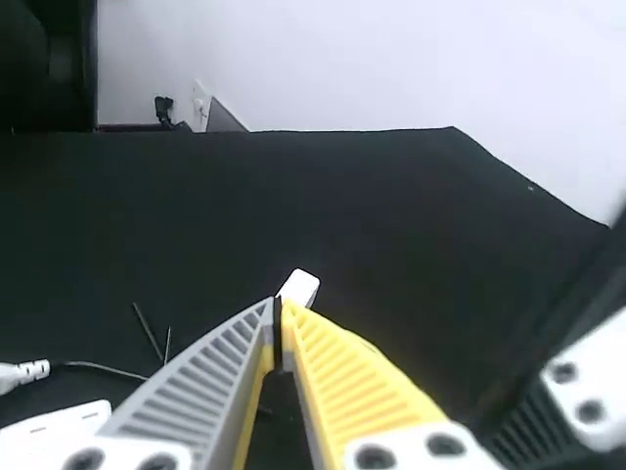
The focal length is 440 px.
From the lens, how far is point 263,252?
1.231 ft

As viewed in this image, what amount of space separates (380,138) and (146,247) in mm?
400

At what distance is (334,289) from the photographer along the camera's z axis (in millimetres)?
361

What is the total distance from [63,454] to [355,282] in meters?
0.32

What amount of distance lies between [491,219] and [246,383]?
1.619 ft

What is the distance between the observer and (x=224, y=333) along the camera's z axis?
0.352ft

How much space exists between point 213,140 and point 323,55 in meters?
0.65

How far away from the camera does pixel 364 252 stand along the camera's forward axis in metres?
0.41

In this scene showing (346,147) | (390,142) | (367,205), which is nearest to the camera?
(367,205)

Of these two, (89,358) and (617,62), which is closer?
(89,358)

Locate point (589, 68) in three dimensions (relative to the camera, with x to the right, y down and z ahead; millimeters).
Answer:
(421, -236, 654)

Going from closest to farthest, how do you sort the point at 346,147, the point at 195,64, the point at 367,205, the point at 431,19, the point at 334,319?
1. the point at 334,319
2. the point at 367,205
3. the point at 346,147
4. the point at 431,19
5. the point at 195,64

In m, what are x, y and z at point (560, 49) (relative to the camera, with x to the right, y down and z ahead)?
(0.392, -0.272, 0.676)

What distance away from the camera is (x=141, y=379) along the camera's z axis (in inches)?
10.19

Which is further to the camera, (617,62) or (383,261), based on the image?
(617,62)

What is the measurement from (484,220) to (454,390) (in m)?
0.26

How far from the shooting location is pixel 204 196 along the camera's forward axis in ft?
1.36

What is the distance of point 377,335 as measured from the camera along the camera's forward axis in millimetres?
335

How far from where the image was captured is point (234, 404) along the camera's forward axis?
88 millimetres

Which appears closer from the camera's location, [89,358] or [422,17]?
[89,358]

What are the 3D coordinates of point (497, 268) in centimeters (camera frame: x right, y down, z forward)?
(19.6, 4.0, 44.8)

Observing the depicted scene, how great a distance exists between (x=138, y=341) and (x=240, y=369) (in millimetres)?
206

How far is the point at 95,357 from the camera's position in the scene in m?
0.26
